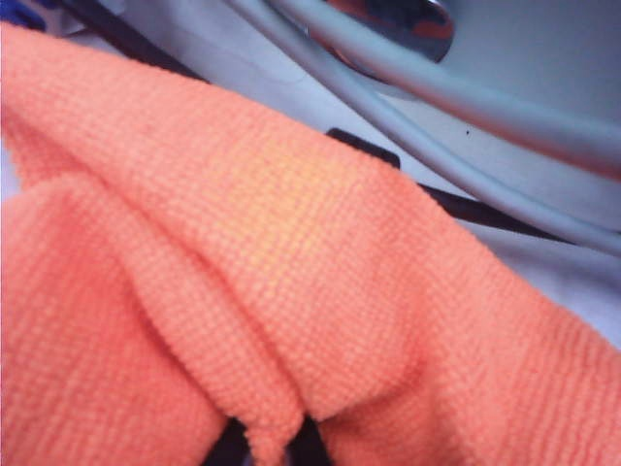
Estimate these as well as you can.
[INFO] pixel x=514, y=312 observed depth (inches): 3.5
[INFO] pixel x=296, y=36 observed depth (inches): 4.1
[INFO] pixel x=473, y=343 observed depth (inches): 3.2
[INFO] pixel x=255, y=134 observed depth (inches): 3.4
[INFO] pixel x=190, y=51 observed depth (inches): 5.2
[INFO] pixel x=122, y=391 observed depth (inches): 2.8
